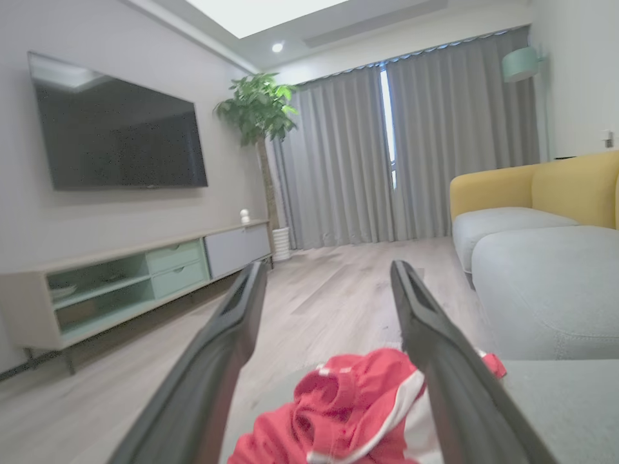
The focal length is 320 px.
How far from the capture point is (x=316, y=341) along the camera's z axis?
4.653 ft

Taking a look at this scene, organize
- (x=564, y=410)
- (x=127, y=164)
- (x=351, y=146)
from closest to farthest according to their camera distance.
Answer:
(x=564, y=410) → (x=127, y=164) → (x=351, y=146)

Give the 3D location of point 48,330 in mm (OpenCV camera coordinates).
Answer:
(-1167, 443, 1409)

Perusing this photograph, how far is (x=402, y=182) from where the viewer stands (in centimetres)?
365.6

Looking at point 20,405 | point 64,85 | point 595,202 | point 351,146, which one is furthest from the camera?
point 351,146

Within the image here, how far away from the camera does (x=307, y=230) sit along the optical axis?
414.0cm

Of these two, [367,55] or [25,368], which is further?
[367,55]

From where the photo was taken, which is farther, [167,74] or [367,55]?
[367,55]

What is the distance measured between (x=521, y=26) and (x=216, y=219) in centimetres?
352.9

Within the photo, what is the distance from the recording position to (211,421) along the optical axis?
2.41 inches

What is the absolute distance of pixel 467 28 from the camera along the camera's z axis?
10.433 feet

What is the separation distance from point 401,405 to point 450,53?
3953mm

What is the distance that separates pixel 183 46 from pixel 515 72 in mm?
2934

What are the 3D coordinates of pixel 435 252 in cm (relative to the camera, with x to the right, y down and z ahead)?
(115.4, 18.6, 282.2)

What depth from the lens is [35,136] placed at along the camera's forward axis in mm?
1699

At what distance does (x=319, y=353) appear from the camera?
1.301m

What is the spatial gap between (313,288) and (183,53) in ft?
7.608

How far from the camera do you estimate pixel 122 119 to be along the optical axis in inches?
82.27

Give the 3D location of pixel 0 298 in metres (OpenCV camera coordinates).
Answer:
(-1.472, 0.314, 1.497)

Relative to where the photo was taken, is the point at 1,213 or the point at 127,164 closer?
the point at 1,213

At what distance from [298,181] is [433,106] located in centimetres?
179.7

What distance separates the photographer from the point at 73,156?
5.870ft

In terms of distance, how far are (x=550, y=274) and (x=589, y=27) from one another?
2196 millimetres
